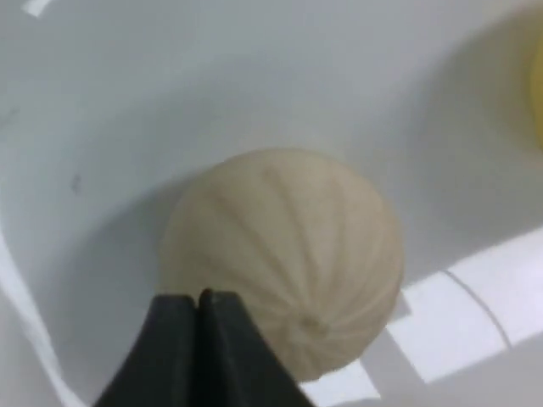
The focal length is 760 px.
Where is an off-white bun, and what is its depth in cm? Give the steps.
Position in the image: (282, 236)
Endpoints: (192, 184), (388, 319)
Apparent size = √((388 - 192)² + (319 - 184)²) = 238 px
True size ≈ 4.9 cm
Distance = focal length · true size / apparent size = 760 · 4.9 / 238 = 15.6 cm
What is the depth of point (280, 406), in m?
0.08
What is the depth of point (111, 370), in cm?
19.1
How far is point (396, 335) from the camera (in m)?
0.20
